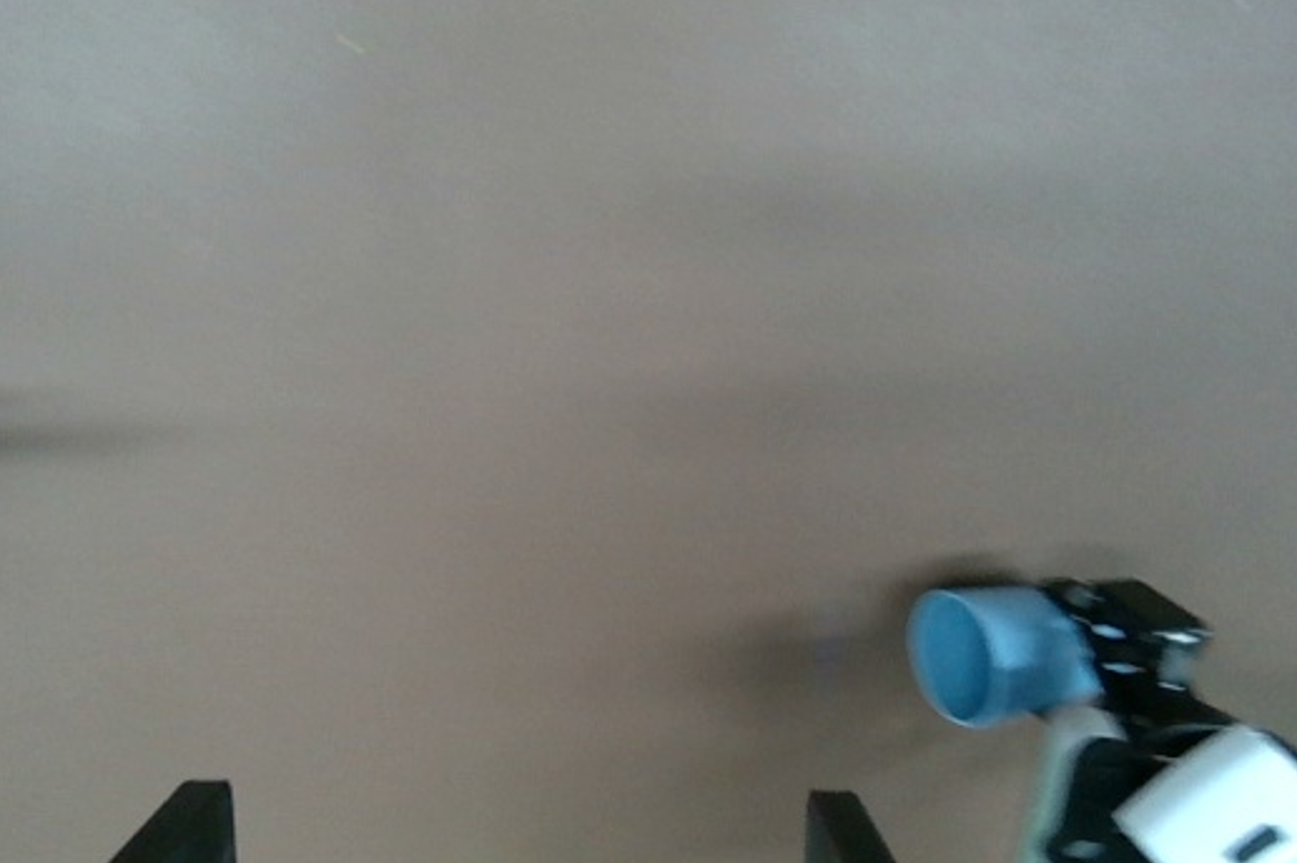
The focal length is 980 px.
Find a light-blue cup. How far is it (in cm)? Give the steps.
Pixel: (994, 653)
Edges: (917, 670), (1074, 628)
Apparent size = √((1074 − 917)² + (670 − 628)²) = 163 px
Physical size ≈ 8.8 cm
Distance = focal length × physical size / apparent size = 980 × 8.8 / 163 = 52.9 cm
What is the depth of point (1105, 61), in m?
0.50
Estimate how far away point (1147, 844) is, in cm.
38.4
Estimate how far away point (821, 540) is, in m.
0.57
